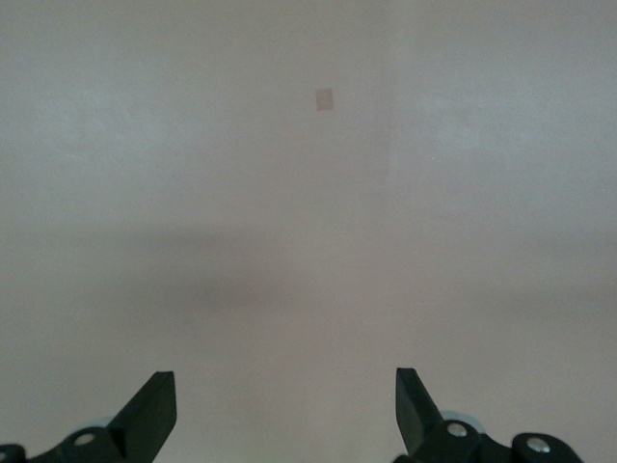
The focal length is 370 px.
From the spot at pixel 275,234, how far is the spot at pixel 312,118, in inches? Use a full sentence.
The segment joining the spot at pixel 275,234 and the spot at pixel 312,118 has a length of 6.9 in.
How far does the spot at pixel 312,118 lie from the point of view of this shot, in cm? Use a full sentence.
From the viewpoint of this photo, the spot at pixel 312,118 is 52.2 cm away.
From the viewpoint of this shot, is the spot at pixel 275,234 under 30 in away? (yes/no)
yes
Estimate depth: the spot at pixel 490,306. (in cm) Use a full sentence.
From where the picture was taken, the spot at pixel 490,306 is about 56.4 cm away.
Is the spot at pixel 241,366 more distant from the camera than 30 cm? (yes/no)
yes
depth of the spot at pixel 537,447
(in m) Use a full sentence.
The distance from the camera to the spot at pixel 537,447 is 0.094 m.
